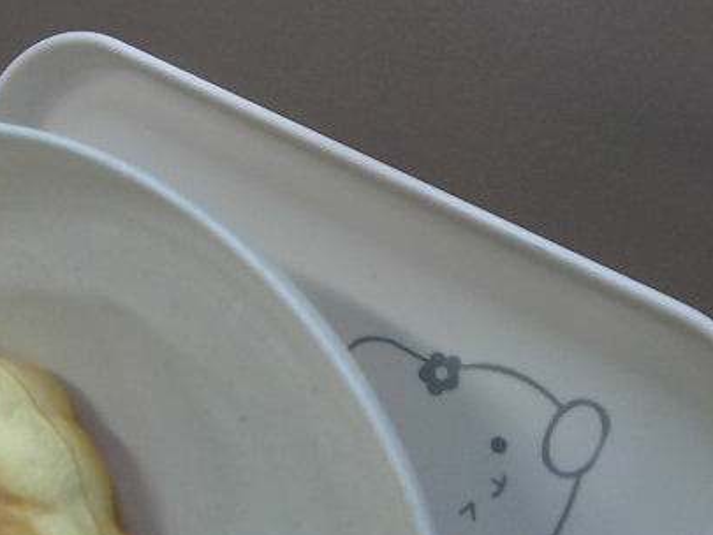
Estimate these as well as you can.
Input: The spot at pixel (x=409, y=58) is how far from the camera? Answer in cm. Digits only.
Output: 19.4
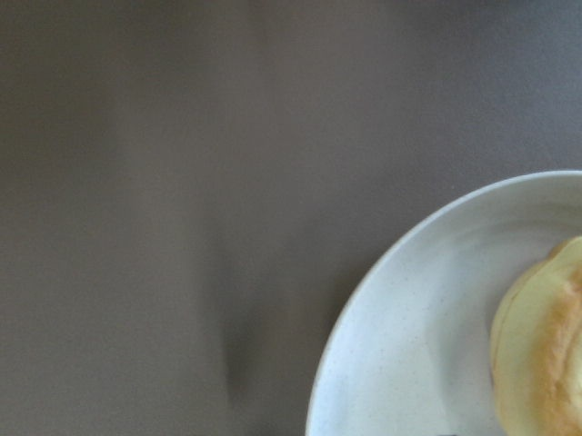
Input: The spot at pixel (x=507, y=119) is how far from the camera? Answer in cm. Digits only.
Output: 18.2
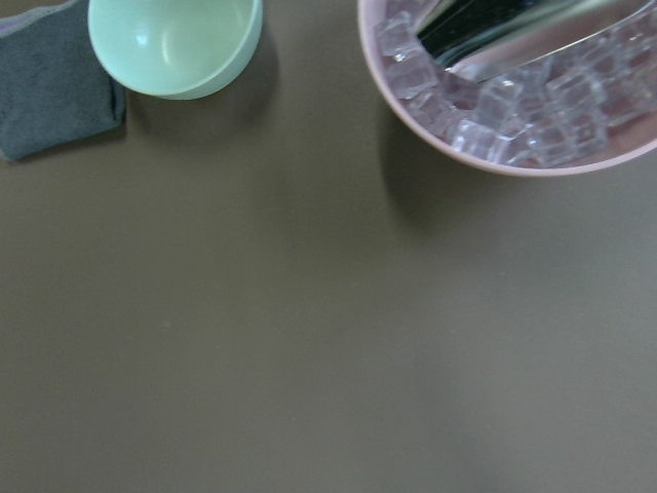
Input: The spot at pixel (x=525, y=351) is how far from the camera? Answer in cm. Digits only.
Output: 33.7
